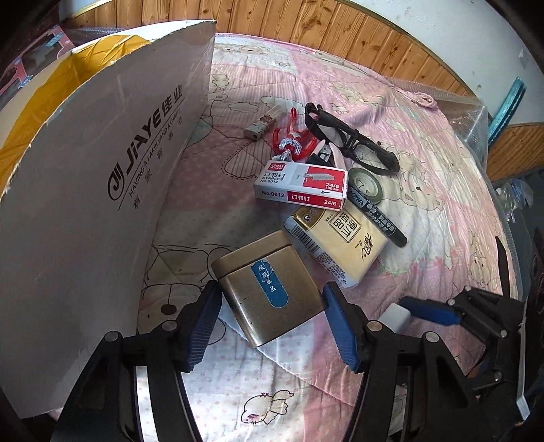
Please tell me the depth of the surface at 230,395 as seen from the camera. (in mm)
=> Its depth is about 106 millimetres.
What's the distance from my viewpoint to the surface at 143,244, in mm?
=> 126 millimetres, roughly.
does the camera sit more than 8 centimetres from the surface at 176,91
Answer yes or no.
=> Yes
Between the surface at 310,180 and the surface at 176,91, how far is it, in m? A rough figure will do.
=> Estimated: 0.12 metres.
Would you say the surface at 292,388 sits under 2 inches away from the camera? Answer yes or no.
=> No
